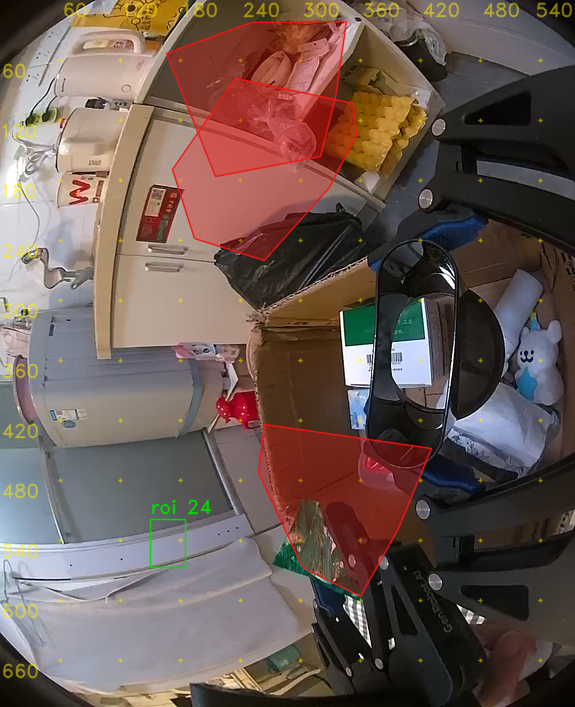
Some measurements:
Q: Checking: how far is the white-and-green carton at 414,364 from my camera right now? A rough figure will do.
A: 0.22 m
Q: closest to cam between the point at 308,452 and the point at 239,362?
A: The point at 308,452
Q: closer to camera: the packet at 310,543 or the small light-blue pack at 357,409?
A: The packet
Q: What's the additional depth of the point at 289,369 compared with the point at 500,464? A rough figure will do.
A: 0.12 m
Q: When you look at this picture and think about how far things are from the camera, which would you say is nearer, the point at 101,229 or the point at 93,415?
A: The point at 101,229
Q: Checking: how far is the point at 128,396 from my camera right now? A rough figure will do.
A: 0.79 m
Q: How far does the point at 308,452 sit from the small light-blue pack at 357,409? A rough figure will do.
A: 0.08 m
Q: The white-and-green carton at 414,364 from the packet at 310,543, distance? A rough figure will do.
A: 0.16 m
